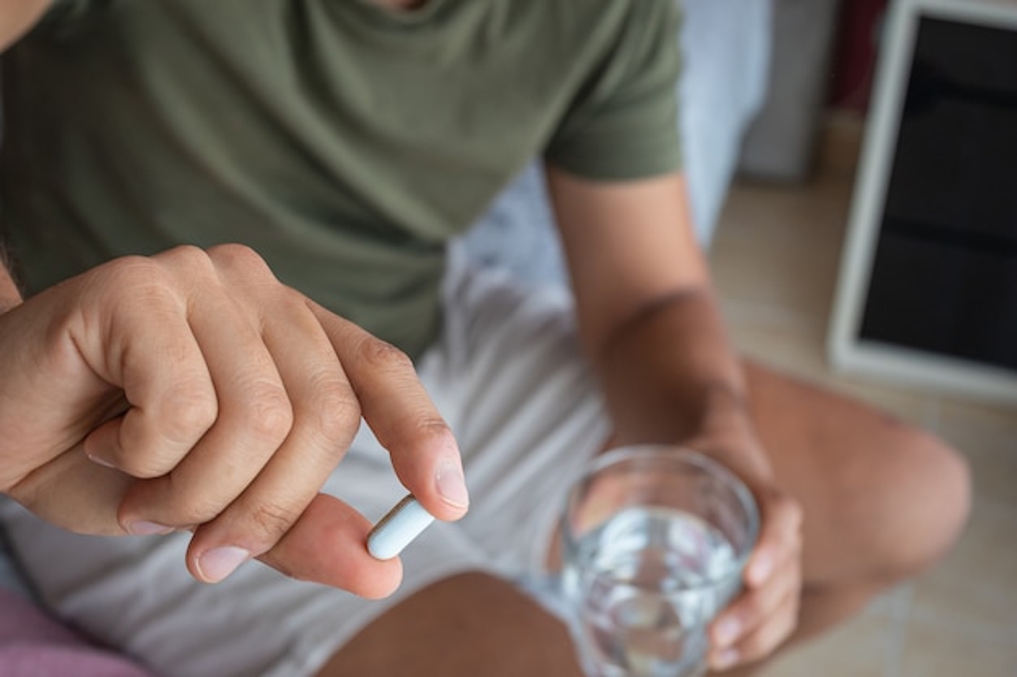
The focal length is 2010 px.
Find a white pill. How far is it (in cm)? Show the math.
Location: (398, 528)
Edge pixels: (371, 554), (421, 505)
Apparent span = sqrt((421 - 371)^2 + (554 - 505)^2) = 70 px
Actual span: about 1.6 cm
Depth = focal length * actual span / apparent span = 2010 * 1.6 / 70 = 45.9 cm
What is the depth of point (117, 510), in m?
0.477
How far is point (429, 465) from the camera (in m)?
0.458
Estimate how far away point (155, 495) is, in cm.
46.4
